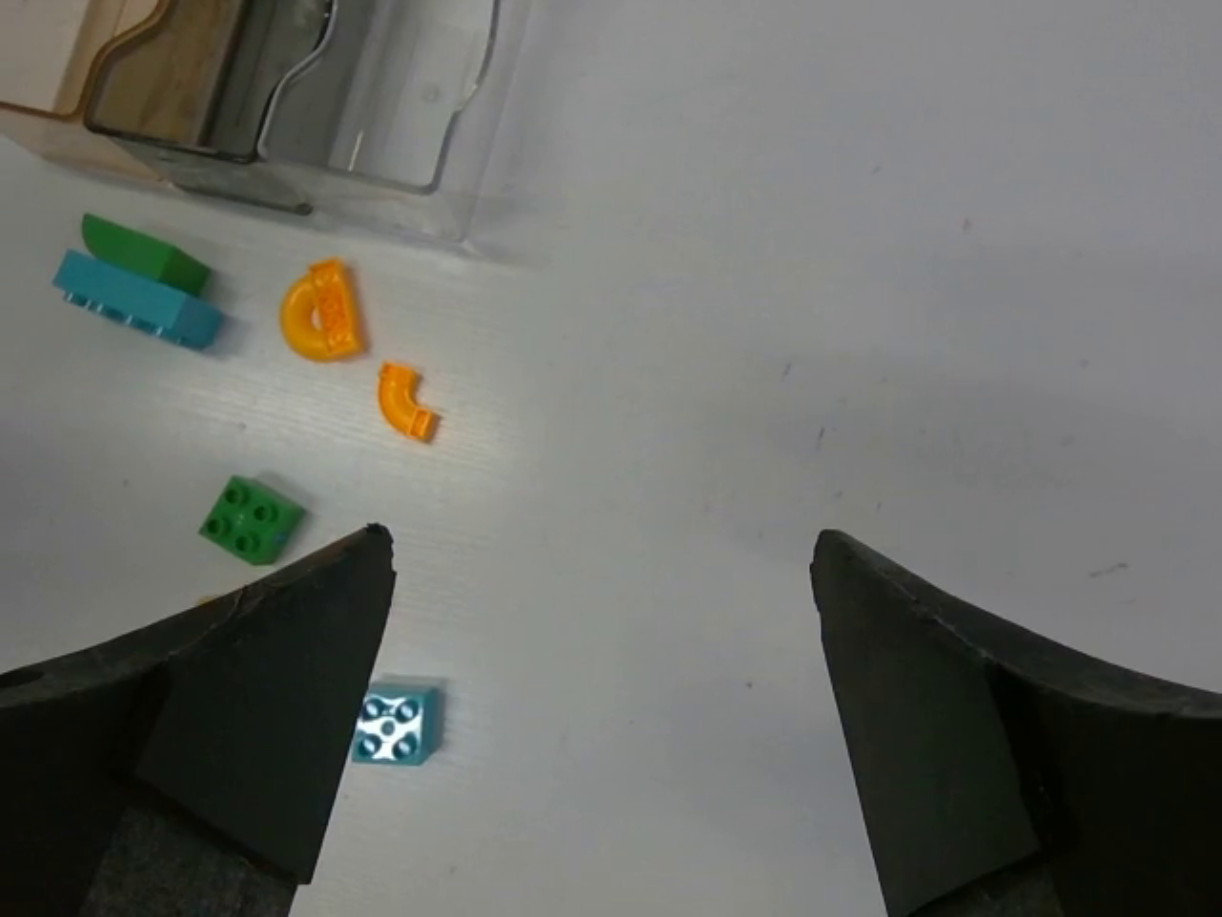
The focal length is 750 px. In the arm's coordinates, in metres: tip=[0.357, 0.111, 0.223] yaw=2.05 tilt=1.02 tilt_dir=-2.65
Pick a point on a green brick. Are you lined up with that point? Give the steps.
Green brick: at (252, 520)
Going straight down, the gripper lands at: (632, 555)
Error right in the picture ≈ -0.175 m
Error up in the picture ≈ 0.017 m
Picture right, in the arm's axes = (cos(yaw), sin(yaw)) = (cos(2.05), sin(2.05)) = (-0.461, 0.887)
Picture up, in the arm's axes = (-sin(yaw), cos(yaw)) = (-0.887, -0.461)
Move = error right * picture right + error up * picture up = -0.175 * (-0.461, 0.887) + 0.017 * (-0.887, -0.461) = (0.066, -0.163) m
Goal = tip + move = (0.357, 0.111) + (0.066, -0.163) = (0.423, -0.052) m
Distance to move = sqrt(0.066^2 + (-0.163)^2) = 0.176 m
Lined up (within 0.02 m)? 0.176 >= 0.02, so no
